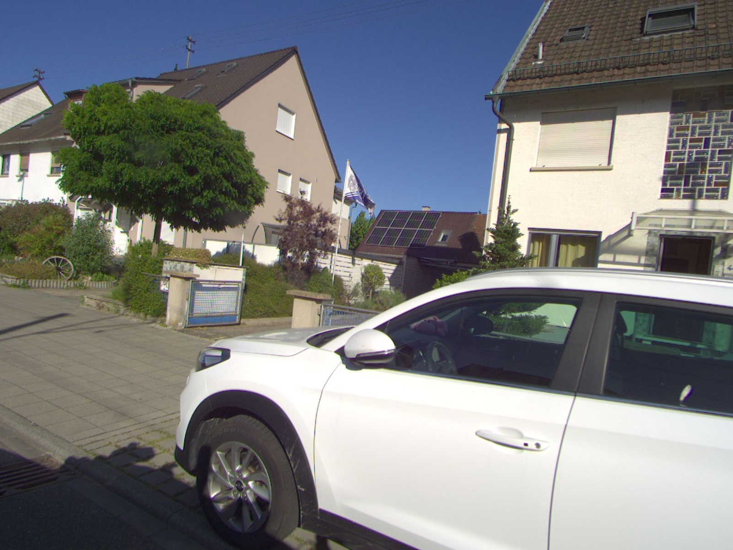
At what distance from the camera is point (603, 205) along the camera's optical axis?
10.4 m

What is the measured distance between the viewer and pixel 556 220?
35.4 feet

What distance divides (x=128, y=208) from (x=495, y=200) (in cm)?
856

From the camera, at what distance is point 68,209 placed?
19067mm

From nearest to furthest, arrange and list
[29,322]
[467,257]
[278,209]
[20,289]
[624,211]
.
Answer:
1. [29,322]
2. [624,211]
3. [20,289]
4. [278,209]
5. [467,257]

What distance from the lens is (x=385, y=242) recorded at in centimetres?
2966

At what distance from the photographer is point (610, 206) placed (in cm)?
1029

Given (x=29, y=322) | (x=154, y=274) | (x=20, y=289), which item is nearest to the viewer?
(x=29, y=322)

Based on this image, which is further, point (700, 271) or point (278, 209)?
point (278, 209)

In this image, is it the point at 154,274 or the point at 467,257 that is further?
the point at 467,257

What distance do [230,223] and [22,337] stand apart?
212 inches

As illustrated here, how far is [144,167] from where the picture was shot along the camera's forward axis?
10.0 m

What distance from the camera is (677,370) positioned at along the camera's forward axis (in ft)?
5.38

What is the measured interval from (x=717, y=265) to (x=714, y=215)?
97cm

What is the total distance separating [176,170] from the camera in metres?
8.54

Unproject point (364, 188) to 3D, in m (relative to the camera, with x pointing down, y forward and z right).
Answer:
(-2.59, 14.19, -0.06)

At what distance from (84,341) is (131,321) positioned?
1927mm

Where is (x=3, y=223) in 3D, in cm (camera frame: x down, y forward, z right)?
(-190, 1701, -1402)

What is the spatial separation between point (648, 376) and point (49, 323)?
880 centimetres

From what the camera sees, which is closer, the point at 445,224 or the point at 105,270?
the point at 105,270

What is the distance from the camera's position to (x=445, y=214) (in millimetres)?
30140

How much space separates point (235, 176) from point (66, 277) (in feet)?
24.9

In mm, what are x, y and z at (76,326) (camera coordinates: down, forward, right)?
(848, 7572, -4997)
